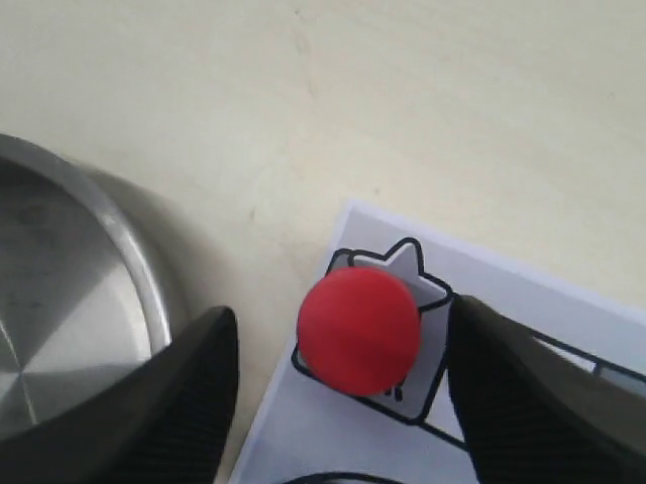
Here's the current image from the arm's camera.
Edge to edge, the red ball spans 3 centimetres.
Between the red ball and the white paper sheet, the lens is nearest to the red ball.
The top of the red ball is 6 centimetres above the table.
